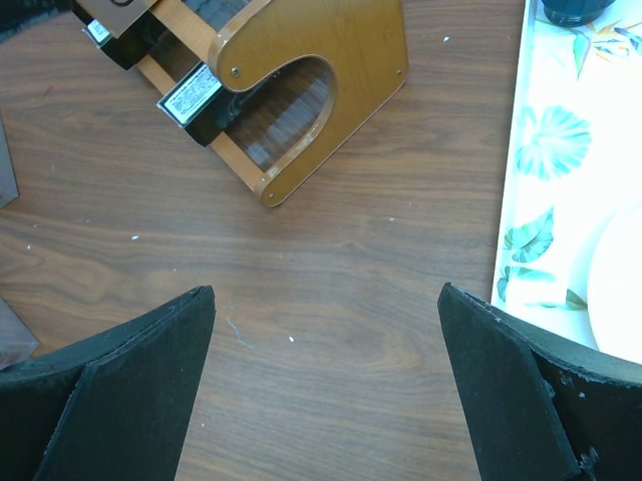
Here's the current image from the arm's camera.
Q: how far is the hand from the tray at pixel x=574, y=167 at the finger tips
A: It measures 27.6 centimetres.
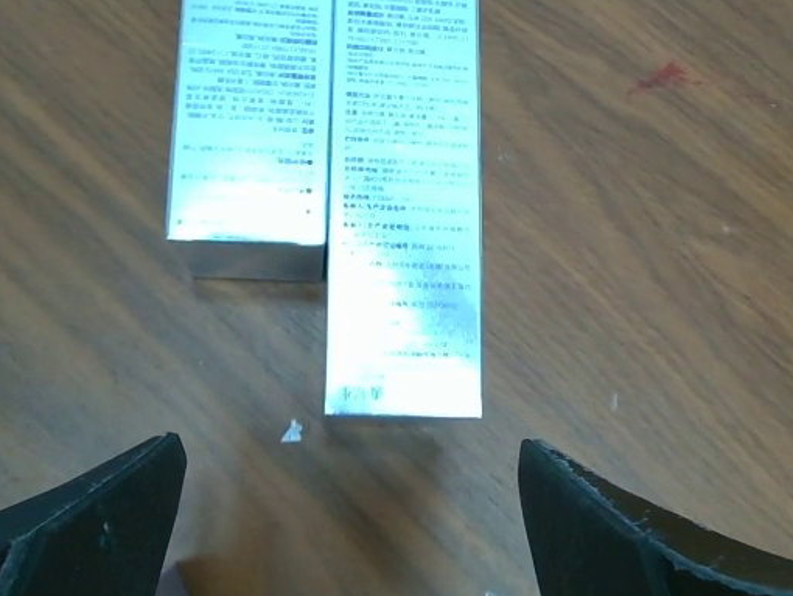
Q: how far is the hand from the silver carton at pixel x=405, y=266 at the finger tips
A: It measures 5.6 centimetres.
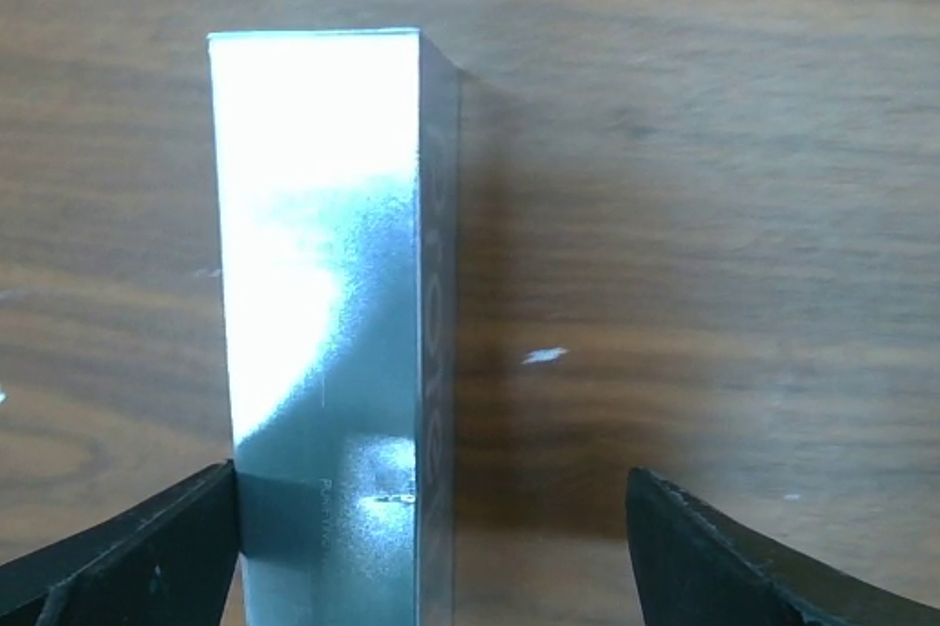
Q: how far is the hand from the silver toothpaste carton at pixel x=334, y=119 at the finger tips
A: It measures 7.4 centimetres.
